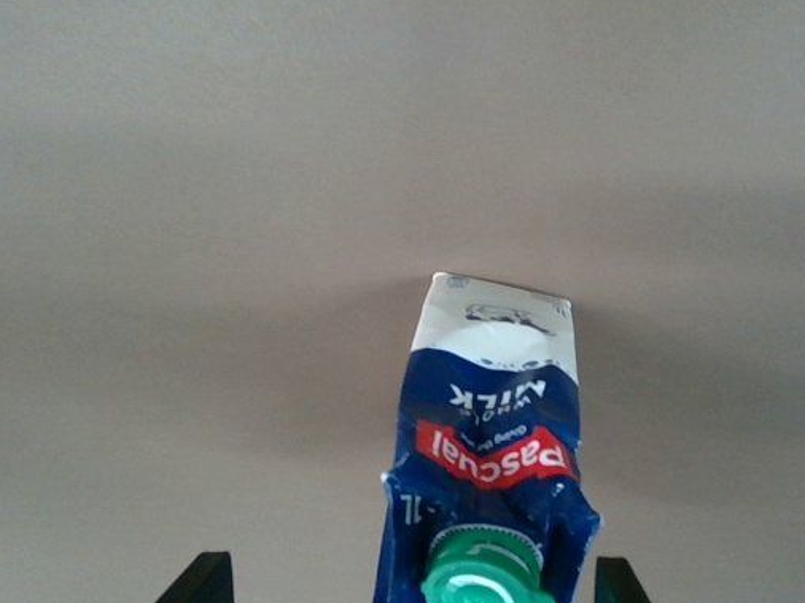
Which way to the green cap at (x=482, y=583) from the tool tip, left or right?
right
